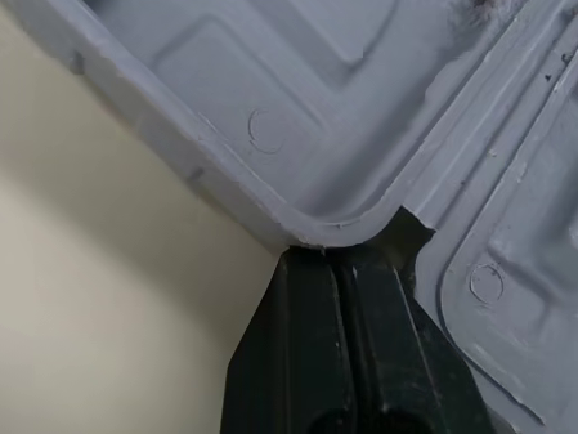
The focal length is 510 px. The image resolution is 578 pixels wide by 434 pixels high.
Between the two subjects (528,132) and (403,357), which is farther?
(528,132)

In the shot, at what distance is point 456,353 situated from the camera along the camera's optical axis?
0.217 feet

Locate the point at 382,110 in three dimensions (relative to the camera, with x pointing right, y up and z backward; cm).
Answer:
(2.1, 2.3, -11.2)

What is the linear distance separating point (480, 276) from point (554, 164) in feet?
0.13

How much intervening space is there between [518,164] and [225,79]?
0.06 m

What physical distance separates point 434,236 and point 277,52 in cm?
5.1

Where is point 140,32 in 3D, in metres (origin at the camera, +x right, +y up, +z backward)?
(-0.030, 0.037, -0.100)

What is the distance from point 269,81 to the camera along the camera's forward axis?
0.11m

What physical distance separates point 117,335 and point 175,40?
60mm

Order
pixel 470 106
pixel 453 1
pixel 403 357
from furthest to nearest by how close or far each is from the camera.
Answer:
pixel 453 1, pixel 470 106, pixel 403 357

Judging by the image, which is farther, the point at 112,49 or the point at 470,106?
the point at 470,106

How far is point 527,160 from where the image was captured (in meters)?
0.10

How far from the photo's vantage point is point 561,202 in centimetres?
11.6

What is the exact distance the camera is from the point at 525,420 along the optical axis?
9.1 cm

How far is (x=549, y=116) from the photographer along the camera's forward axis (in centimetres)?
11.0

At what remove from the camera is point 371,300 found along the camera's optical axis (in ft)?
0.23

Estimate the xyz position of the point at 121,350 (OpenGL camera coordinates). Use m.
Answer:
(-0.032, -0.026, -0.099)

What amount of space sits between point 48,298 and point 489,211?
8.7 centimetres

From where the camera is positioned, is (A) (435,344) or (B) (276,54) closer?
(A) (435,344)

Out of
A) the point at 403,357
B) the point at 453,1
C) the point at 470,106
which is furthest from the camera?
the point at 453,1

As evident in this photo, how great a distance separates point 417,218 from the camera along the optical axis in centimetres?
9.0

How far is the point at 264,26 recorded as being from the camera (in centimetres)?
10.9

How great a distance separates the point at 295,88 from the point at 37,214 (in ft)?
0.20
